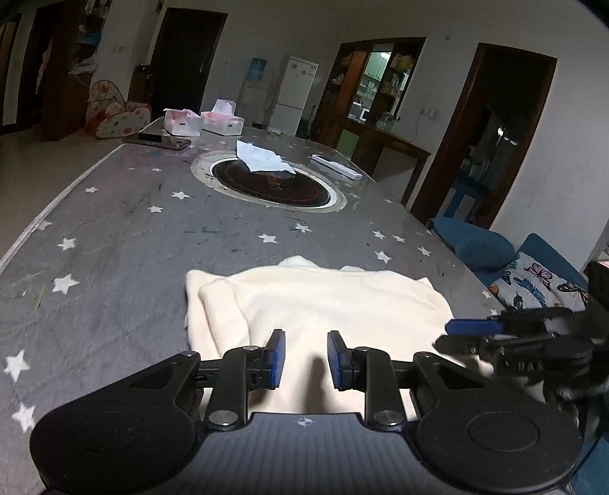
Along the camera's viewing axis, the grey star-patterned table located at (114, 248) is 9 in out.
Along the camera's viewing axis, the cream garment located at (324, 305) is 9 in out.
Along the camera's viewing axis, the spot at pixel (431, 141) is 92 in out.
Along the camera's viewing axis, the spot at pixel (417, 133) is 99 in out.
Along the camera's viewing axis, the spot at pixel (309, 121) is 178 in out.
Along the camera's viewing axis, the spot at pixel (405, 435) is 2 in out.
